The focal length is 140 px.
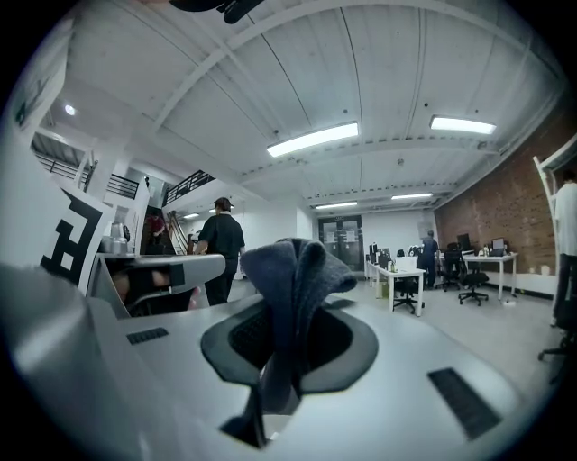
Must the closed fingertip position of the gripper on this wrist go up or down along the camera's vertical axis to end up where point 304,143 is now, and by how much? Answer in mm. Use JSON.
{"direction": "up", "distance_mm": 1114}

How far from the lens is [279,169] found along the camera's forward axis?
2.55 meters

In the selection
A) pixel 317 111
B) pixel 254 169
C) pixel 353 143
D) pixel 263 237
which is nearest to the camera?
pixel 317 111

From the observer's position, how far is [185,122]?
1.40 metres

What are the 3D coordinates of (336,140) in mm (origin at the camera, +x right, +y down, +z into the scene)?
(713, -1414, 1934)

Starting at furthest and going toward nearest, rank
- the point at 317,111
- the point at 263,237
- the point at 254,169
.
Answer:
the point at 263,237 → the point at 254,169 → the point at 317,111

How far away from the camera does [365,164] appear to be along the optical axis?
98.43 inches

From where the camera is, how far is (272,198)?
4068mm

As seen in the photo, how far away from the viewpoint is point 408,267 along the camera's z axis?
1806 millimetres

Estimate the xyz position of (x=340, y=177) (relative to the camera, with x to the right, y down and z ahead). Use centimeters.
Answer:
(115.2, -118.9, 309.4)

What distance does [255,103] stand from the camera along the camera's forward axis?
1330 millimetres

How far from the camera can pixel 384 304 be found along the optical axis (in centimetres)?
226.1

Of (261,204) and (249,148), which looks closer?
(249,148)

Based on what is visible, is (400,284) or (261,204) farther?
(261,204)

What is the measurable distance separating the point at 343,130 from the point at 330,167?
1.42 m

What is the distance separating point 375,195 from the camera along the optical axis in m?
3.55

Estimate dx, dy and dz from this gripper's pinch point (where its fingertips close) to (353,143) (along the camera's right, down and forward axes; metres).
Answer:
(1.035, -1.457, 1.861)

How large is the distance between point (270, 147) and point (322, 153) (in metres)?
1.03

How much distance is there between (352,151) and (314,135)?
3.053 feet

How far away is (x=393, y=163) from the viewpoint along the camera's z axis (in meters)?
2.33

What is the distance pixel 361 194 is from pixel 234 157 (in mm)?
3473

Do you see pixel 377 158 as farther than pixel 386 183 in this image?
No

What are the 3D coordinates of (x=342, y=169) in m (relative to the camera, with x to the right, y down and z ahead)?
(1.088, -1.261, 2.775)

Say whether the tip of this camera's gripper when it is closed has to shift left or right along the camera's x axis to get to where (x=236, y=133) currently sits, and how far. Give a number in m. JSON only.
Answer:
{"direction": "left", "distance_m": 0.874}

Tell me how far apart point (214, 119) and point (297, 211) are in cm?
283.1

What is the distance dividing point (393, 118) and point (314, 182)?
223.8 cm

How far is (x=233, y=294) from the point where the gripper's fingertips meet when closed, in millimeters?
3207
